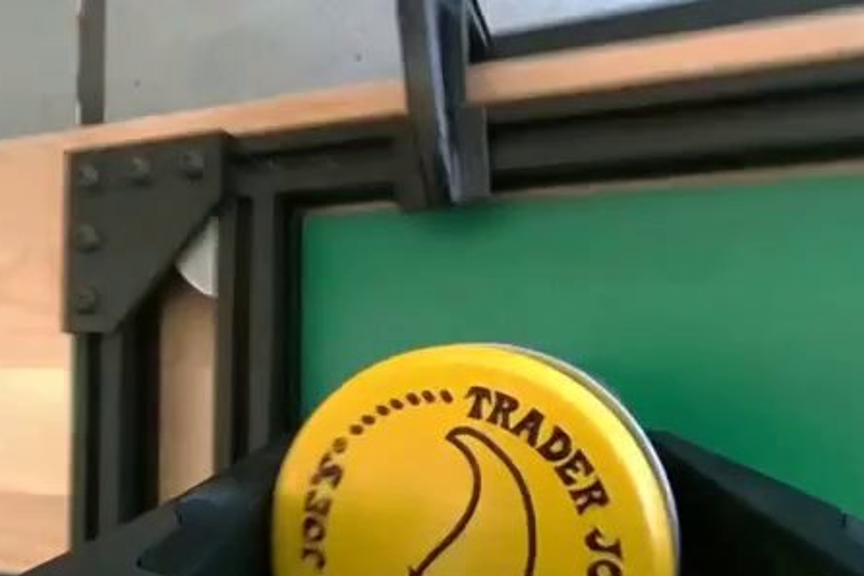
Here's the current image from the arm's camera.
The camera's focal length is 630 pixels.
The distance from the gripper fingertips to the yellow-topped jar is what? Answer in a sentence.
I estimate 4.1cm.
